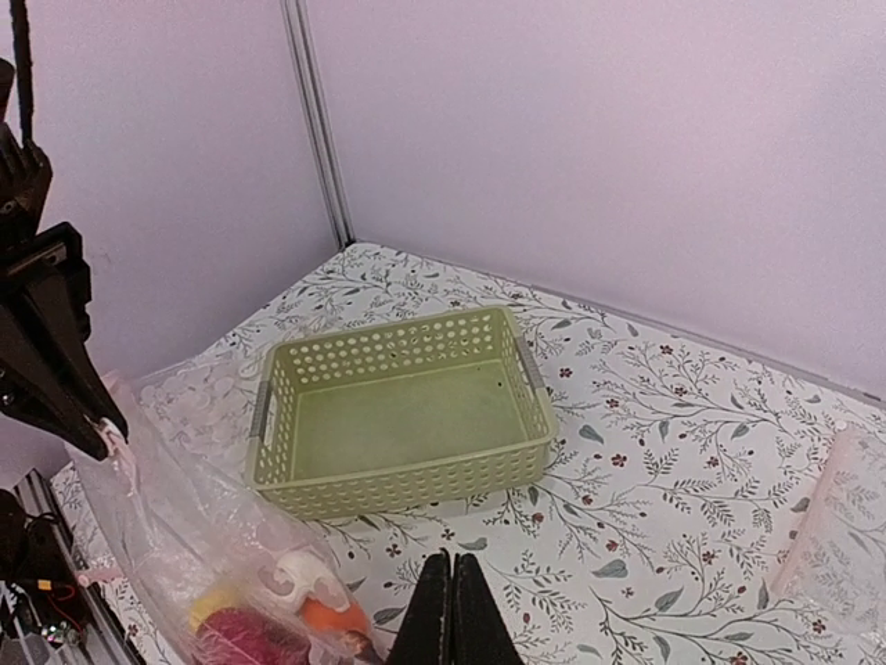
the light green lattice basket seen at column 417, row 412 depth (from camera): 55.0 cm.
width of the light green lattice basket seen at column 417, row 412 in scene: 29.6 cm.
